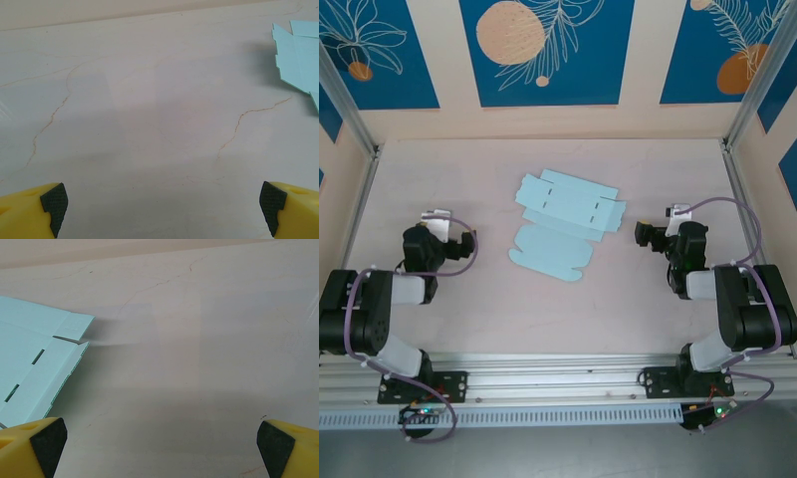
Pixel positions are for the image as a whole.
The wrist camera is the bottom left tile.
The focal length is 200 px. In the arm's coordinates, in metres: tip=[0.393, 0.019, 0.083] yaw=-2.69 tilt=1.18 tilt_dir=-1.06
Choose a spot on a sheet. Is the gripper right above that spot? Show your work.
Sheet: at (34, 363)
Going straight down, the gripper lands at: (172, 463)
Error right in the image ~ -0.148 m
Error up in the image ~ 0.098 m
Image right, in the arm's axes = (cos(yaw), sin(yaw)) = (cos(-2.69), sin(-2.69)) = (-0.900, -0.436)
Image up, in the arm's axes = (-sin(yaw), cos(yaw)) = (0.436, -0.900)
Move = error right * image right + error up * image up = -0.148 * (-0.900, -0.436) + 0.098 * (0.436, -0.900) = (0.176, -0.024) m
Target = tip + move = (0.393, 0.019) + (0.176, -0.024) = (0.569, -0.005) m
Length of the move = sqrt(0.176**2 + (-0.024)**2) = 0.178 m
Lined up (within 0.02 m)? 0.178 >= 0.02, so no
